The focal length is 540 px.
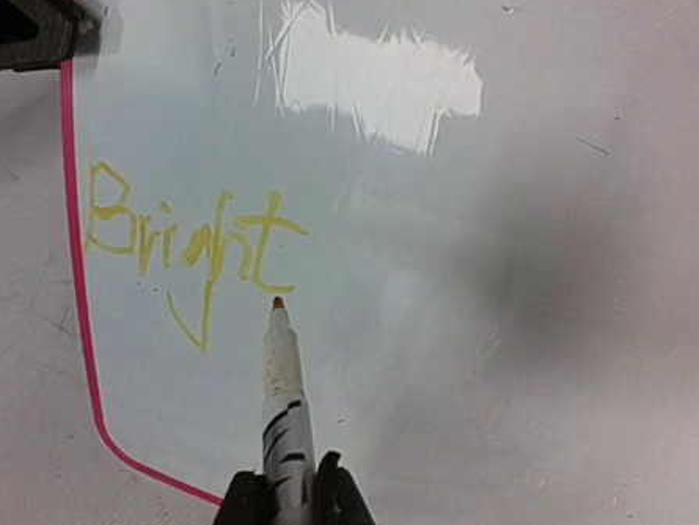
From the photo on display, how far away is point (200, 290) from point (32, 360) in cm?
21.7

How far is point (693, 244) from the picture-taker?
145mm

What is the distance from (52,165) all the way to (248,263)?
1.105 ft

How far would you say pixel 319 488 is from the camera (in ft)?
0.293

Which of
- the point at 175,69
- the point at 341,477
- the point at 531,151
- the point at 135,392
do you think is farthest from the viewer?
the point at 135,392

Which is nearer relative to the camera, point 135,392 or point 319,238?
point 319,238

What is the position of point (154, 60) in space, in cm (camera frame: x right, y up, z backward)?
(-6.8, 7.1, -17.2)

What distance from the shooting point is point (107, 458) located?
0.299 metres

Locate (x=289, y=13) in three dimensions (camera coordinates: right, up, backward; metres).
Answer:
(-0.017, 0.076, -0.153)

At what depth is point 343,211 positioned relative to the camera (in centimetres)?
17.6

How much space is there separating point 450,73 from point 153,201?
0.119 m

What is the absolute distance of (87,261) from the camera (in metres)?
0.219

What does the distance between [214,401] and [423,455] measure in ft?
0.302

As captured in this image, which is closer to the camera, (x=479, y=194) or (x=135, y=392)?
(x=479, y=194)

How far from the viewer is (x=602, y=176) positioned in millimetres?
147

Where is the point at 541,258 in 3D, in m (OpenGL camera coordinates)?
(0.060, 0.001, -0.162)

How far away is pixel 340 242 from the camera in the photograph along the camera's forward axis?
180 mm

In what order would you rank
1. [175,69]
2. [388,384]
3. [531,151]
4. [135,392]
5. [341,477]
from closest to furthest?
[341,477], [531,151], [175,69], [388,384], [135,392]

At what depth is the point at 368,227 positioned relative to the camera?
175 millimetres

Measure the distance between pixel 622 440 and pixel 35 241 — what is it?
1.378 feet

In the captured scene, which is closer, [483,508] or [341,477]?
[341,477]

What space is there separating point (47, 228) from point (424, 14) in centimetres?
36.7

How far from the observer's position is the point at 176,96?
0.176m
